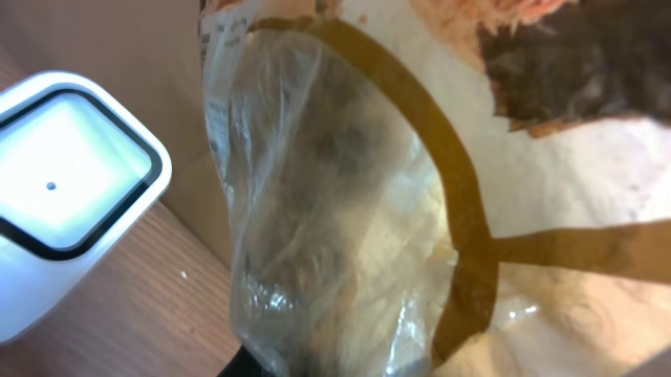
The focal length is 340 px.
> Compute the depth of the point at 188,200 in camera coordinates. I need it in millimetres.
310 mm
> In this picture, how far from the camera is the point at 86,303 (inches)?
8.8 in
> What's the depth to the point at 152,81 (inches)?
10.4 in
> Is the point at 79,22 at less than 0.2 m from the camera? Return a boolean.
false
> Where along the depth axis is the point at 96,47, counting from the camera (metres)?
0.261 m
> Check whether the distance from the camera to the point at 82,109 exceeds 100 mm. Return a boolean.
true
